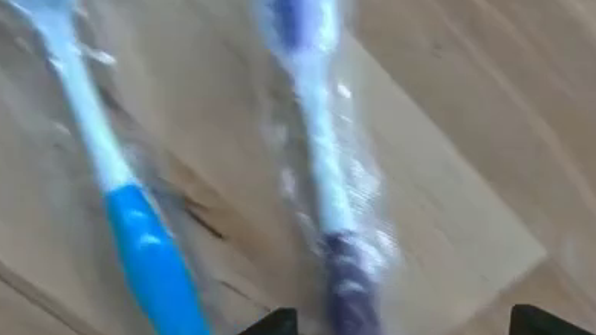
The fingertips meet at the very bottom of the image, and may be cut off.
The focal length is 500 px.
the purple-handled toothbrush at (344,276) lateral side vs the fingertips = left
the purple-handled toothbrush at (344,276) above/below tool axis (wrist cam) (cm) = 1 up
